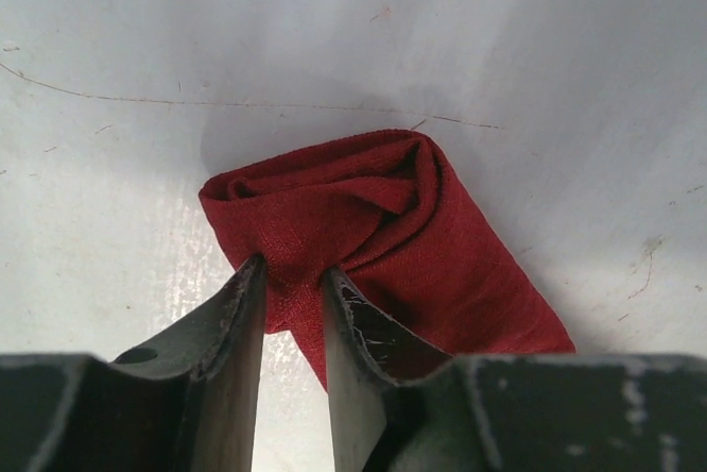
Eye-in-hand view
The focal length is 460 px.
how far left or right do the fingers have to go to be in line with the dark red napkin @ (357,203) Approximately 2.0 centimeters to the right.
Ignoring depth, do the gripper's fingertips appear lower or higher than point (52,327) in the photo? The gripper's fingertips are higher in the photo.
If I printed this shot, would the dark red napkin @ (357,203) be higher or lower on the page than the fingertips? The dark red napkin @ (357,203) is higher in the shot.
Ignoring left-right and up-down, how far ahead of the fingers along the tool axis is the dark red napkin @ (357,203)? I'd say 1.0 centimeters.
